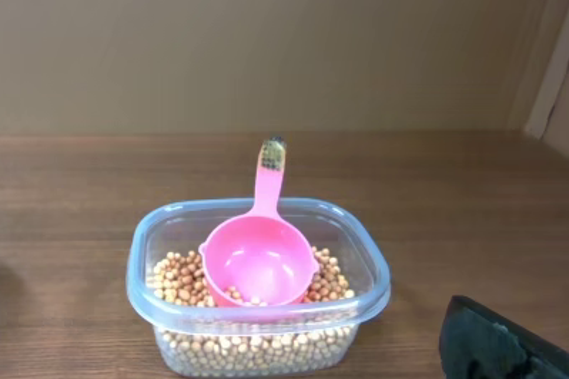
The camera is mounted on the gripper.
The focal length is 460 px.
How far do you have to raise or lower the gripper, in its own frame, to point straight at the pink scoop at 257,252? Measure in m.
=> down: 0.136 meters
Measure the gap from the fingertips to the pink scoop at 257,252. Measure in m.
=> ~0.243 meters
